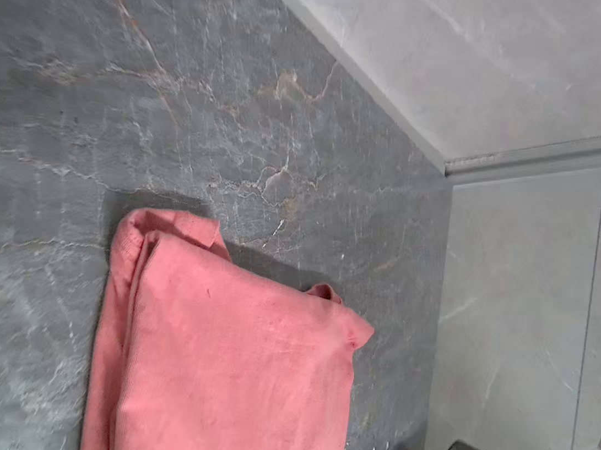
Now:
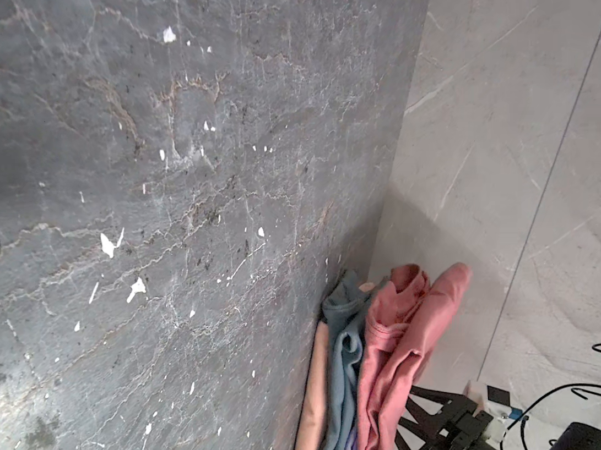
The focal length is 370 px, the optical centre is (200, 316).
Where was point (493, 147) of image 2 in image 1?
[523, 353]
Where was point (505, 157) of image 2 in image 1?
[536, 362]
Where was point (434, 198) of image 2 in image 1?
[478, 389]
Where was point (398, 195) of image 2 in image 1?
[445, 383]
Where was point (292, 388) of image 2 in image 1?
out of view
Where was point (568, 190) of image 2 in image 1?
out of view
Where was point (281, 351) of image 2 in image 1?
out of view
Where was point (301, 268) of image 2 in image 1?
out of view
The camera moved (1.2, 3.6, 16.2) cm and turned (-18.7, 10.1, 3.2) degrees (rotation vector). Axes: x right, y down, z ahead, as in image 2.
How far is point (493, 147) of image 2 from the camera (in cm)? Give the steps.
Match in image 1: (523, 353)
Lens distortion: small, but non-square pixels can throw off triangulation
Depth by eye ≈ 49.7 cm
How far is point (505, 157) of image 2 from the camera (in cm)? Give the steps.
Match in image 1: (536, 362)
Lens distortion: small, but non-square pixels can throw off triangulation
Depth by eye ≈ 49.2 cm
